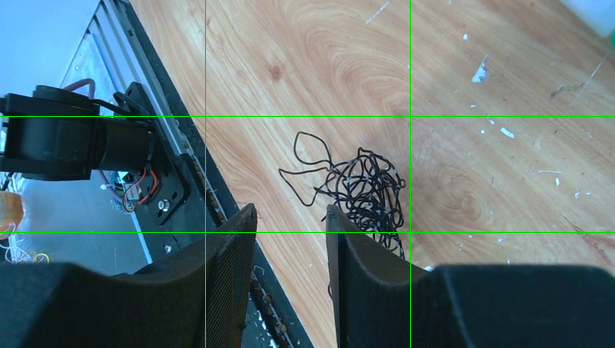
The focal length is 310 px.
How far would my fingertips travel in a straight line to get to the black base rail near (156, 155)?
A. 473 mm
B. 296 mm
B
